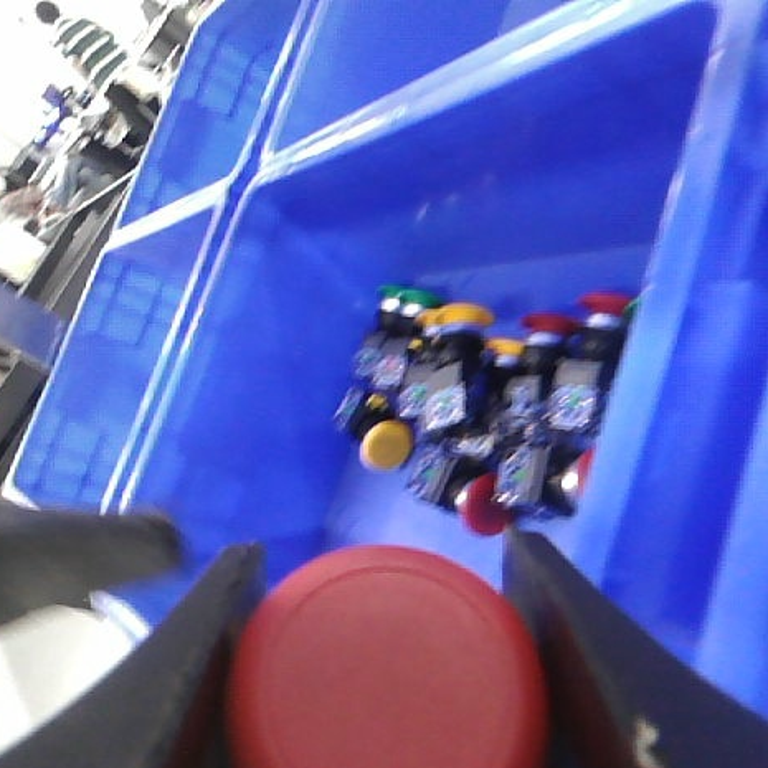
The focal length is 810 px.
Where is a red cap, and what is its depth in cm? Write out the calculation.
Position in the image: (484, 516)
Opposite edges: (472, 480), (493, 534)
Apparent span = √((493 − 472)² + (534 − 480)²) = 58 px
Actual span ≈ 3.4 cm
Depth = focal length × actual span / apparent span = 810 × 3.4 / 58 = 47.5 cm
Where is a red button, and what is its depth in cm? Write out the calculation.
Position in the image: (385, 676)
Opposite edges: (233, 669), (539, 669)
Apparent span = 539 − 233 = 306 px
Actual span ≈ 3.3 cm
Depth = focal length × actual span / apparent span = 810 × 3.3 / 306 = 8.7 cm
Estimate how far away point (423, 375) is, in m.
0.564
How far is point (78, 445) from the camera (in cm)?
97.2
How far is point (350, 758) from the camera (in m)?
0.085
